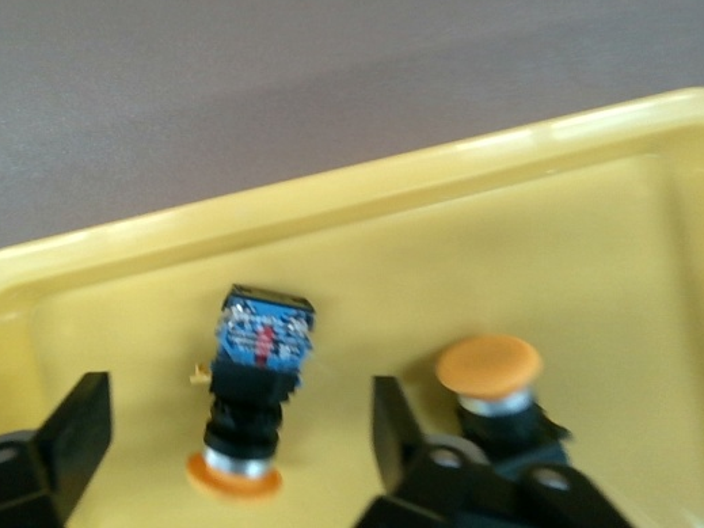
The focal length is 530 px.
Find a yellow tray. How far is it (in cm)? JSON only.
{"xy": [559, 232], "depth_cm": 22.8}
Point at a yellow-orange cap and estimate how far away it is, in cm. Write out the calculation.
Location: (487, 368)
Endpoints: (436, 368), (541, 368)
Size in pixels = 541 - 436 = 105 px
True size ≈ 4.0 cm
Distance from the camera = focal length × true size / size in pixels = 530 × 4.0 / 105 = 20.2 cm
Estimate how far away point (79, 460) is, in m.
0.13
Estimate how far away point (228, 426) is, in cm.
19.8
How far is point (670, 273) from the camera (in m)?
0.23
